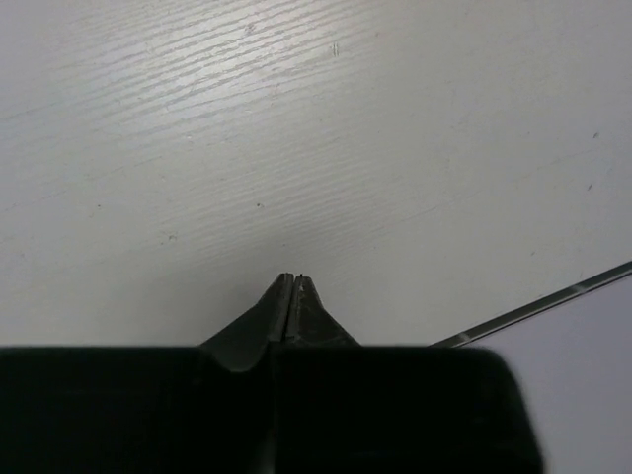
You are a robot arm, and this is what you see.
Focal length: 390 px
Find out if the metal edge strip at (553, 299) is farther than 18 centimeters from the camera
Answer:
Yes
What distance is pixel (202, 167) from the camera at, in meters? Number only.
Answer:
0.220
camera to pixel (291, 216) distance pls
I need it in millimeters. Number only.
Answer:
235
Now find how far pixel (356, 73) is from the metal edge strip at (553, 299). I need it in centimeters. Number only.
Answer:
21.6
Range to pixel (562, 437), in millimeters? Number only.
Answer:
312
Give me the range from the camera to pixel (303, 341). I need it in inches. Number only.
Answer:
3.3
